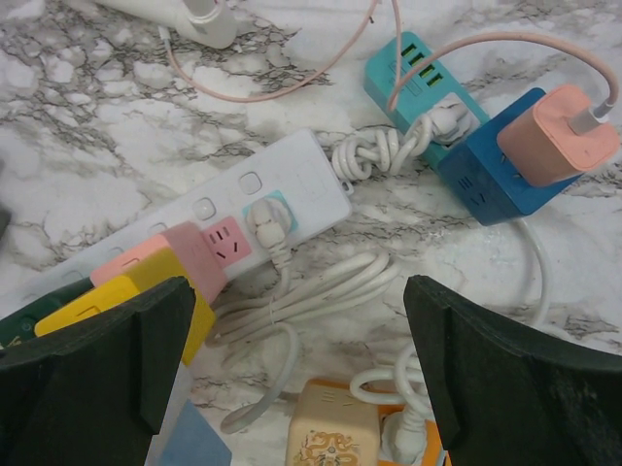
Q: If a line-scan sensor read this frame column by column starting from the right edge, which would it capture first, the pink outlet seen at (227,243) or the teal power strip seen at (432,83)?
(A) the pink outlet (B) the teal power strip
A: B
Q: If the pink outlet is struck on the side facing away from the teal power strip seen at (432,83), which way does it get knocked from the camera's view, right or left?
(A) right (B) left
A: A
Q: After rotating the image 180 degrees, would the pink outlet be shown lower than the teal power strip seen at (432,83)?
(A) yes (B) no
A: B
